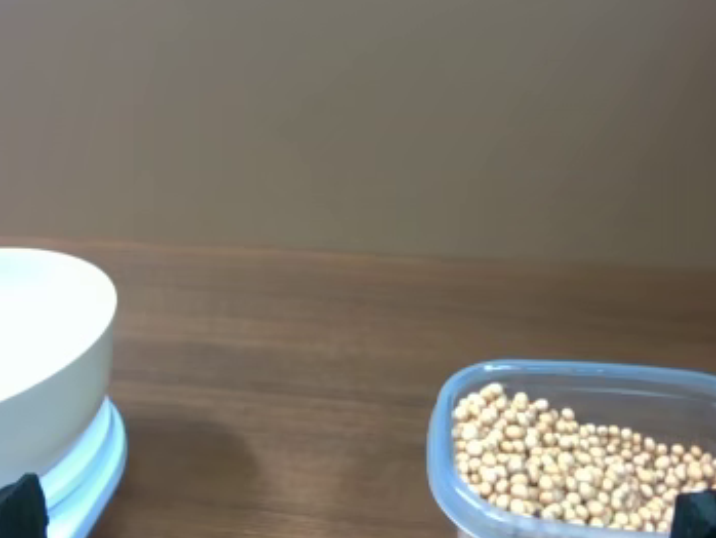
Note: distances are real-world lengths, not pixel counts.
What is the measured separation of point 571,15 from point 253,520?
44.1cm

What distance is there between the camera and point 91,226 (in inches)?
25.97

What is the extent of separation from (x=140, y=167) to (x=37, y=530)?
22.50 inches

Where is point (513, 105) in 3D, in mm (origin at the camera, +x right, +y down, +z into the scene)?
(132, -138, 562)

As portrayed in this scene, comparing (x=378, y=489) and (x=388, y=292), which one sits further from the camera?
(x=388, y=292)

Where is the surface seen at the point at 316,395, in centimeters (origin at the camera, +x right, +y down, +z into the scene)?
(-2.6, 8.2, 43.0)

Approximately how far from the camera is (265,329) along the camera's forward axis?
50.4 centimetres

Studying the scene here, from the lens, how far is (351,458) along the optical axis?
0.375 m

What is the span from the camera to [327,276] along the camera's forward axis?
58.6 cm

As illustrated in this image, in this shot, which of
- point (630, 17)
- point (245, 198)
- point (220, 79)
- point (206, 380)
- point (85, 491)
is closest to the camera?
point (85, 491)

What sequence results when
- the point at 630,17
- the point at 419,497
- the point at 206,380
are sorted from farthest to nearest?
the point at 630,17, the point at 206,380, the point at 419,497

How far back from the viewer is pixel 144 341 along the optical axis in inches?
19.24

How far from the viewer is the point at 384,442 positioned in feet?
1.273

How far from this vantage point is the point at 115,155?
624mm

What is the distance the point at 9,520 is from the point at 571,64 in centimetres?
54.5

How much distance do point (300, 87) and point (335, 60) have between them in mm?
38

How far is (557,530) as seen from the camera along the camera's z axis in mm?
235

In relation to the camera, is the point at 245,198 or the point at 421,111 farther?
the point at 245,198

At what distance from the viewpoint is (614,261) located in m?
0.611

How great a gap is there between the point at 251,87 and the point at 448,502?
429 mm

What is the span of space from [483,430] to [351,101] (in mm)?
360

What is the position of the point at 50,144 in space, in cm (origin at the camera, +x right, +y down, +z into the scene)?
(-28.8, -11.6, 62.7)

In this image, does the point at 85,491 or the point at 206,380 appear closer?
the point at 85,491
